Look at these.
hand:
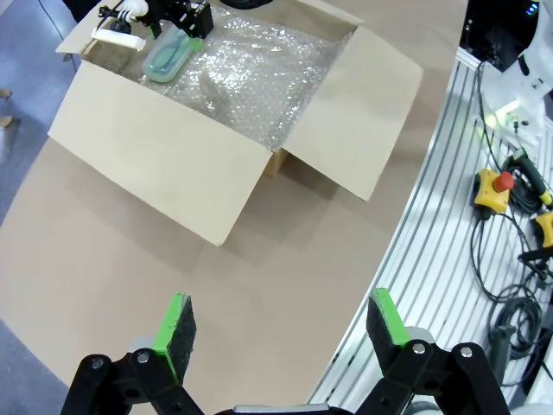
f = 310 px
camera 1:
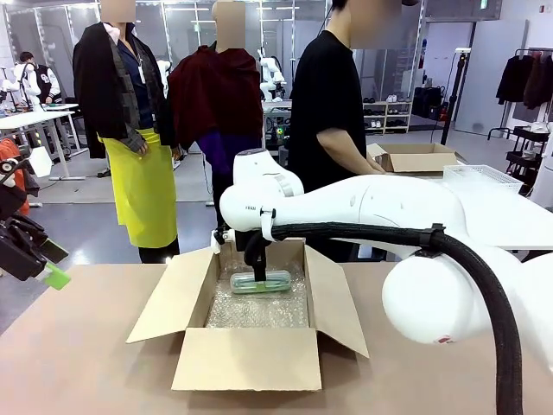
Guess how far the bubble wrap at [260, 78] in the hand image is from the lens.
47.9 centimeters
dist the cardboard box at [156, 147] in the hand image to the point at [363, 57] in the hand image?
30.4 centimeters
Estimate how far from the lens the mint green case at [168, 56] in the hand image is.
46.2 centimeters
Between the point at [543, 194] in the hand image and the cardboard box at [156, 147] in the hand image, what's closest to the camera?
The cardboard box at [156, 147] in the hand image
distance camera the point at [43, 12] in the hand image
163.4 centimeters
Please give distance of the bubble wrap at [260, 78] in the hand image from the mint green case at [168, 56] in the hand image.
16.2 centimeters
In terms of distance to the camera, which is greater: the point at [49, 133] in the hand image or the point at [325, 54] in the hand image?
The point at [325, 54] in the hand image
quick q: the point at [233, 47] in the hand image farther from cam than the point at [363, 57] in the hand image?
Yes
